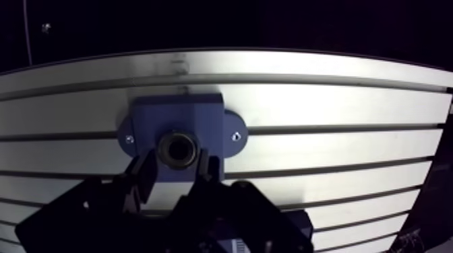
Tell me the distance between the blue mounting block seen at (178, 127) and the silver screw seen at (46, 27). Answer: The segment joining the blue mounting block seen at (178, 127) and the silver screw seen at (46, 27) has a length of 16.1cm.
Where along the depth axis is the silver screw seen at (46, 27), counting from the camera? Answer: The silver screw seen at (46, 27) sits 18.3cm from the camera.
